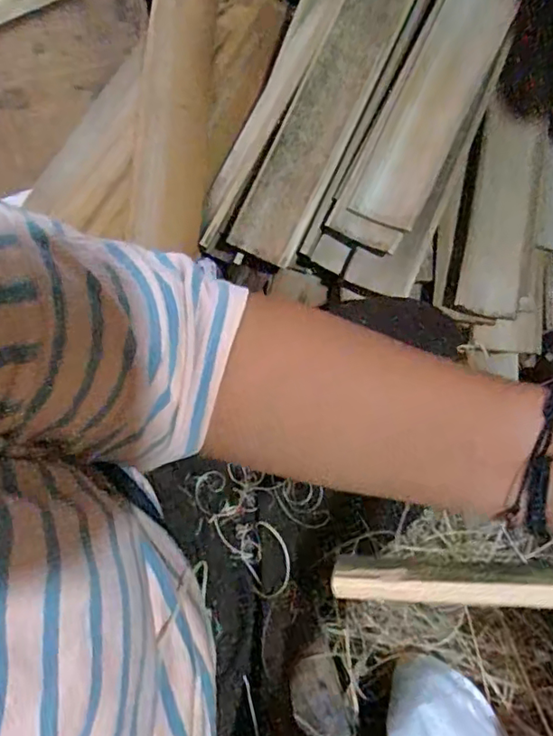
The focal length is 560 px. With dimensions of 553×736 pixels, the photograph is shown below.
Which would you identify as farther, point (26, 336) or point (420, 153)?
point (420, 153)

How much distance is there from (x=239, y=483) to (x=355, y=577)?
20.5cm

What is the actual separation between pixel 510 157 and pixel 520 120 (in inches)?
1.55

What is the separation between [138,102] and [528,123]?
1.471ft

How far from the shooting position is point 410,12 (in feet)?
1.706

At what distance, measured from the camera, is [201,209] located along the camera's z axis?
0.571 metres

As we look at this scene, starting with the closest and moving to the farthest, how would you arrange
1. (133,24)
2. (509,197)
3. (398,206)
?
(398,206) → (509,197) → (133,24)

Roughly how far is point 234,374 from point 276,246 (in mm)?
308

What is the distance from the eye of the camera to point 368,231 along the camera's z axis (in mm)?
528

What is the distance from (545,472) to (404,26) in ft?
1.575

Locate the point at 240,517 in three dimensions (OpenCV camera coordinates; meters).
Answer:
(-0.026, 0.112, 0.440)

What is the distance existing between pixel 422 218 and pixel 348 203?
0.071m

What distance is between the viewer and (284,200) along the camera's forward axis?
0.540 m

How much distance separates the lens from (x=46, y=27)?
739 mm

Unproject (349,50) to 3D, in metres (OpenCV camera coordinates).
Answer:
(0.071, -0.309, 0.525)

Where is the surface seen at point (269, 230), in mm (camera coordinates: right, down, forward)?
(-6, -134, 542)

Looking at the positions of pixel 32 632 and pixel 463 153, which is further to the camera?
pixel 463 153

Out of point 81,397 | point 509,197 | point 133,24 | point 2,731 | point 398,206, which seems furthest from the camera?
point 133,24

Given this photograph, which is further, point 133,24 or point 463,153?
point 133,24

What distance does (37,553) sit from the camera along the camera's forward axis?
0.659ft

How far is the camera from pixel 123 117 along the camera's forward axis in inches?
26.62

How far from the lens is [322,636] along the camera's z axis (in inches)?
22.33

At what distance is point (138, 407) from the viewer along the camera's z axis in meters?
0.254
